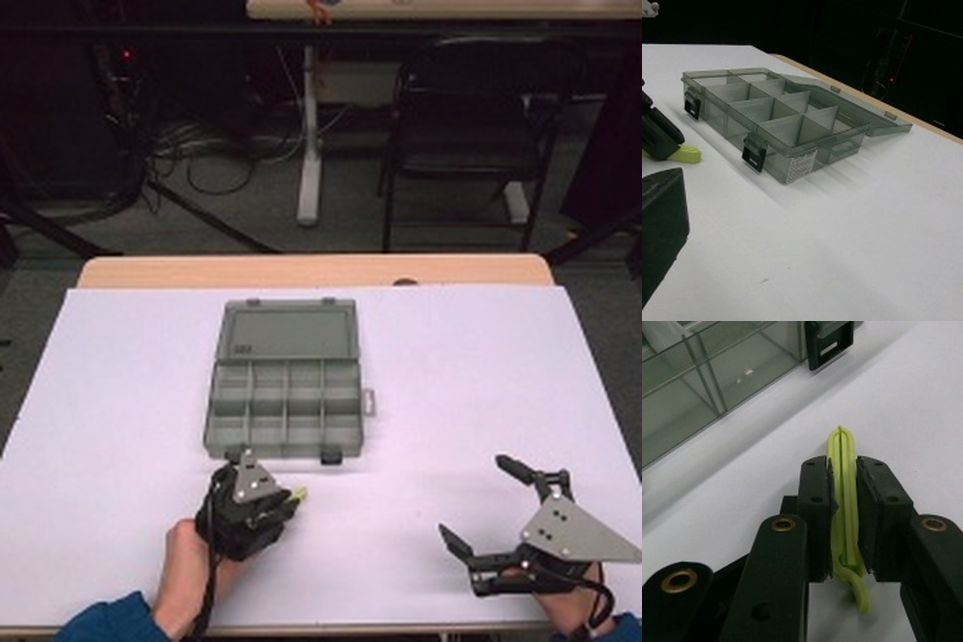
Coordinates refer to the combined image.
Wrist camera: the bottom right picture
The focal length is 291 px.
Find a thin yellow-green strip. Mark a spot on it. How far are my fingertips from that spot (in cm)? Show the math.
Where the fingertips would meet: pixel (849, 498), depth ≈ 11.2 cm
Thin yellow-green strip: pixel (845, 497), depth ≈ 9.5 cm
Forward = object depth − fingertip depth = 9.5 − 11.2 = -1.7 cm
Right of the fingertips ≈ -0.3 cm
Down from the fingertips ≈ -0.1 cm
Distance = √(forward² + right² + down²) = √((-1.7)² + (-0.3)² + (-0.1)²) = 1.7 cm
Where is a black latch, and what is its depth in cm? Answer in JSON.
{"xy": [828, 344], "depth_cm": 13.4}
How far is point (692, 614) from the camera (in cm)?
4.9
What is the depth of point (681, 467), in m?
0.12
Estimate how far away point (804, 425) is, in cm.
12.8
